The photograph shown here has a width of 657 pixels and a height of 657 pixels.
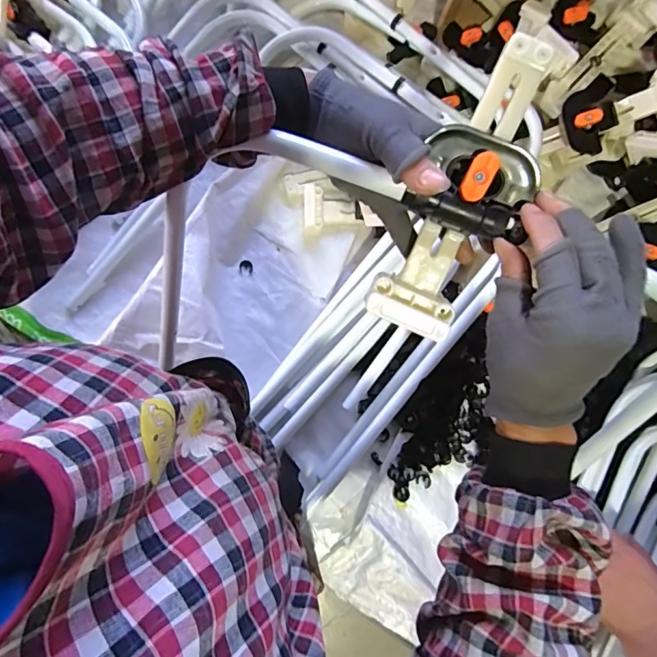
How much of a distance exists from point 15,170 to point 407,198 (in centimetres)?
22.9

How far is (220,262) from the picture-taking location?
673 millimetres

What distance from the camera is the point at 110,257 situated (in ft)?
2.142

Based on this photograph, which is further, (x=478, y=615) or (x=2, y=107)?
(x=478, y=615)

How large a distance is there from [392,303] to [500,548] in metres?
0.165

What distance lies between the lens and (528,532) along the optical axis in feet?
0.909

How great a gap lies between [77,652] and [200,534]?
6.3cm

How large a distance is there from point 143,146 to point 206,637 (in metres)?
0.261

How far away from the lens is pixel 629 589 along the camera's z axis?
51.1cm

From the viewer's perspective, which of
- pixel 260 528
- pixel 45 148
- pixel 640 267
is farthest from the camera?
pixel 640 267

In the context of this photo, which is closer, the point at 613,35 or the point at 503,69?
the point at 503,69

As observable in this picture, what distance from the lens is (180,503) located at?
225 mm

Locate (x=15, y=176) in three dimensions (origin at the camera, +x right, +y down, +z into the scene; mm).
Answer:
(-166, -81, 254)

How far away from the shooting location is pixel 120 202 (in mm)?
325

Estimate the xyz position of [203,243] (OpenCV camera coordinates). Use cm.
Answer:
(-16.4, -11.2, 62.8)

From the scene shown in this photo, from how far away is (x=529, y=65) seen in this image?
12.15 inches

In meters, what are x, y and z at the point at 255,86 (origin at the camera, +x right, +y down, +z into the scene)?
(-0.045, -0.148, 0.295)

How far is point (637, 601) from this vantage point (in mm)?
503

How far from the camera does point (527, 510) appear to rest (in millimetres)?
284

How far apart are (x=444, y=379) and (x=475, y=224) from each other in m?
0.367

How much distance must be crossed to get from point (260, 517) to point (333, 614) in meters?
1.218

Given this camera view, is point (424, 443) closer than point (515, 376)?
No

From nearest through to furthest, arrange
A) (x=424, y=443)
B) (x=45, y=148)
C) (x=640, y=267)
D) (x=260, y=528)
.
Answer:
(x=260, y=528) → (x=45, y=148) → (x=640, y=267) → (x=424, y=443)
